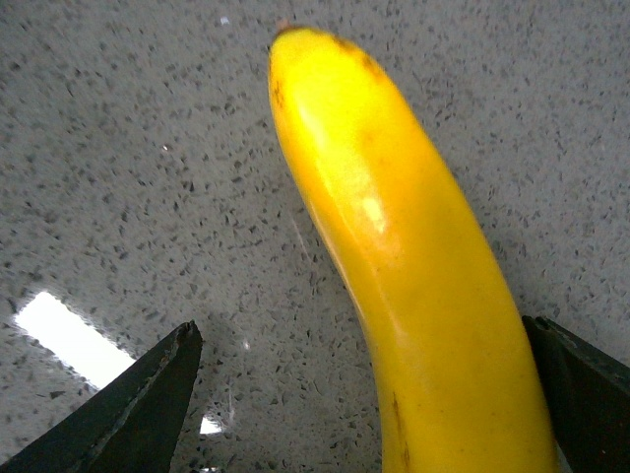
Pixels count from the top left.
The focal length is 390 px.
Operator: Robot, how far up or down in your own frame do you need to shift to line up with the banana, in mm?
Robot: Up: 23 mm.
Operator: left/right distance from the fingertips to the banana
Give it in mm.
Robot: Right: 10 mm.
Operator: How far from the camera would you say the banana is, in mm?
Robot: Approx. 87 mm.
